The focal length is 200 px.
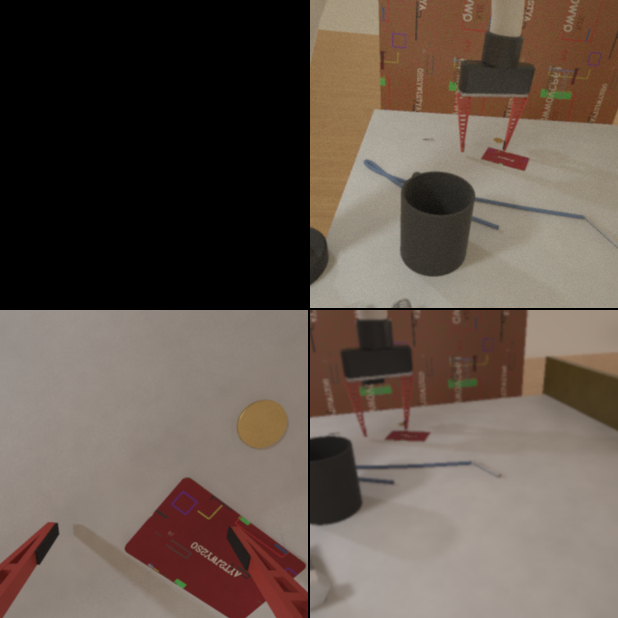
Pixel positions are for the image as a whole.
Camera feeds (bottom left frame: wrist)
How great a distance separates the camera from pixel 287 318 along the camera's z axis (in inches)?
3.28

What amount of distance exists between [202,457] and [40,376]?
3.19 inches

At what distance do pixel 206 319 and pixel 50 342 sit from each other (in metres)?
0.065

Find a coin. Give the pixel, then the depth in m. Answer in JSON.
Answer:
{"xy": [262, 423], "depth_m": 0.093}

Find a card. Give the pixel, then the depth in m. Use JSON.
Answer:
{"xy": [205, 550], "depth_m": 0.112}

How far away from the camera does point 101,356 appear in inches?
3.32

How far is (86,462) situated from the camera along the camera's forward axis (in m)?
0.097

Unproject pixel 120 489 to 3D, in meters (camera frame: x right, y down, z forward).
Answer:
(-0.017, 0.013, 0.102)

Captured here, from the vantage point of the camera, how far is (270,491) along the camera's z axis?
104 mm

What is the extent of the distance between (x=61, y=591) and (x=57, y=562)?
0.067 ft

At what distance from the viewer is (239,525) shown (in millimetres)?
109

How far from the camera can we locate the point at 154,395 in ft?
0.294

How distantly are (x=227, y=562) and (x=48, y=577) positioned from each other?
0.335ft

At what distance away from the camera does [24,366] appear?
8.4 centimetres

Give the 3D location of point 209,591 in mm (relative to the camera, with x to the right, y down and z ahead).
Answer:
(31, 73, 120)

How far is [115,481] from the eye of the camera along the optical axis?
0.330 feet
